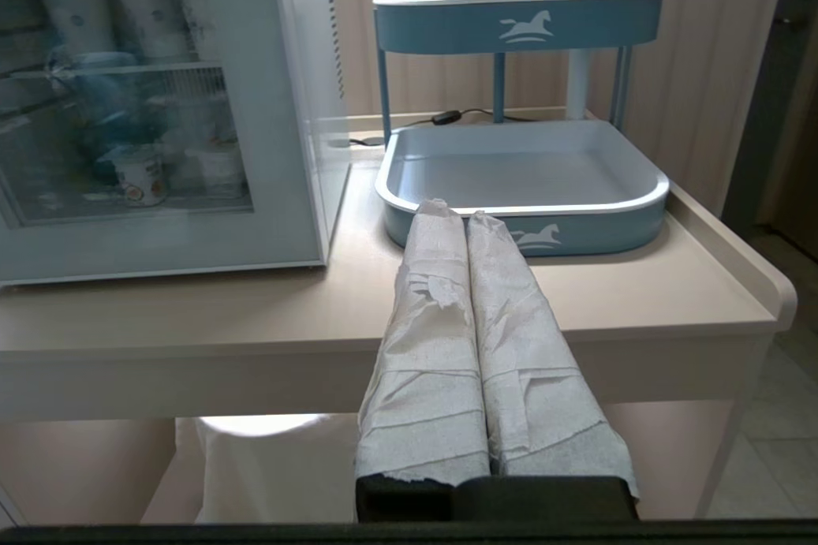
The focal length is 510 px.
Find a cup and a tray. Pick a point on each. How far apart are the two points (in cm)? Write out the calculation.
Cup: at (75, 1), depth ≈ 57.2 cm
Tray: at (559, 177), depth ≈ 75.2 cm
Offset in the image plane ≈ 61.6 cm
Depth offset = 75.2 - 57.2 = 18.0 cm
Distance = sqrt(offset in the image plane^2 + depth offset^2) = sqrt(61.6^2 + 18.0^2) = 64.2 cm
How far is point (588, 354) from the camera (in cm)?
47.3
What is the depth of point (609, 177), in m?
0.73
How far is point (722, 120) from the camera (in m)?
1.04
